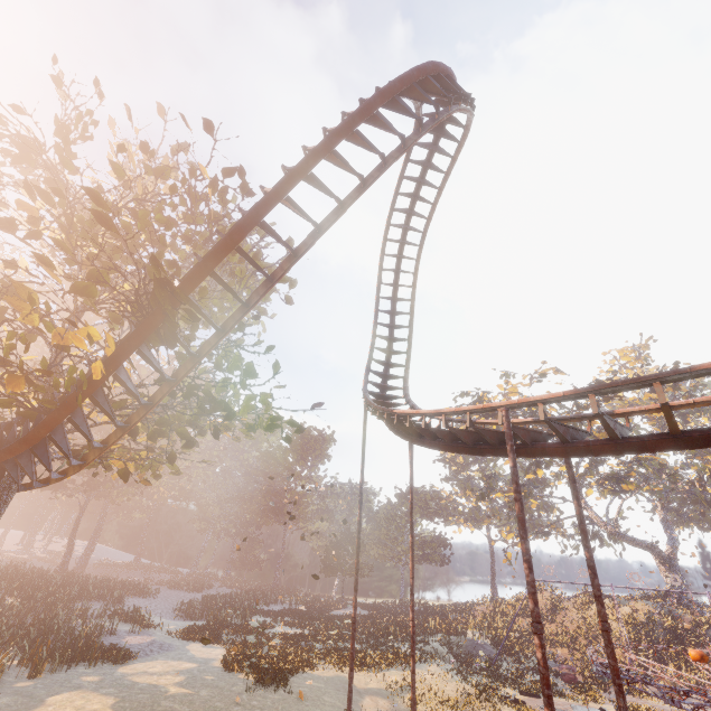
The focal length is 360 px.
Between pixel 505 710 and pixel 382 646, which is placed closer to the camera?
pixel 505 710

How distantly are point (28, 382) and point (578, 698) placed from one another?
32.8 meters

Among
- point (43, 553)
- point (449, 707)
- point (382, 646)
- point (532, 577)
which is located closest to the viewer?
point (532, 577)

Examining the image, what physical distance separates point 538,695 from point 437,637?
11376mm

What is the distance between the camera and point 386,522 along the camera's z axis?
65348 millimetres

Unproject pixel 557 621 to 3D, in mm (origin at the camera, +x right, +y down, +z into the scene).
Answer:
(21103, 27928, 37573)

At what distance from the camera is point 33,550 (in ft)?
231

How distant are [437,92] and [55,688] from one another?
1058 inches

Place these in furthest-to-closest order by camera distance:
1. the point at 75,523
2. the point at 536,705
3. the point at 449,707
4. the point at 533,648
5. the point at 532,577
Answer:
1. the point at 75,523
2. the point at 533,648
3. the point at 536,705
4. the point at 449,707
5. the point at 532,577

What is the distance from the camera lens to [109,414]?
9.30 meters

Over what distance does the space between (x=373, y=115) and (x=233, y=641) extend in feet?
104

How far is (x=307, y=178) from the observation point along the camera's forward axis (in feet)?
31.0

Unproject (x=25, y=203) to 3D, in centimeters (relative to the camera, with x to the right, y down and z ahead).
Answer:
(-784, -361, 849)

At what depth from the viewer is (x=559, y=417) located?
358 inches

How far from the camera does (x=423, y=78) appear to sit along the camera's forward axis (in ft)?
35.9

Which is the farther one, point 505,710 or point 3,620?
point 3,620

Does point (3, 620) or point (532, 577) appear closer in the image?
point (532, 577)

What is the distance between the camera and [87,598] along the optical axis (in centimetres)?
3363

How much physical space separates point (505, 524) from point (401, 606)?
26363 millimetres

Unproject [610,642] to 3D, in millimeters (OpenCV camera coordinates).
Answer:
(4885, 5489, 6867)

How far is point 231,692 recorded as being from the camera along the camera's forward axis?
15.9 meters

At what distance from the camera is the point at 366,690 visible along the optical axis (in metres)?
18.5

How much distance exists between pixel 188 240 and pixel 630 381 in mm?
14235
